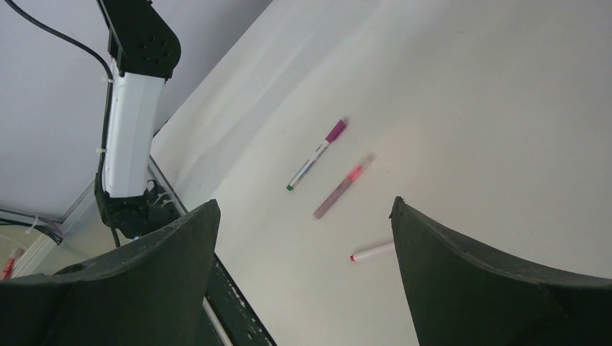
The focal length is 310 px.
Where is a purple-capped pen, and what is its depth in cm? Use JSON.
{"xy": [334, 133], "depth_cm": 49.8}
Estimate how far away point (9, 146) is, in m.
0.63
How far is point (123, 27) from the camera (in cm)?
33.8
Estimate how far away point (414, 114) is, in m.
0.46
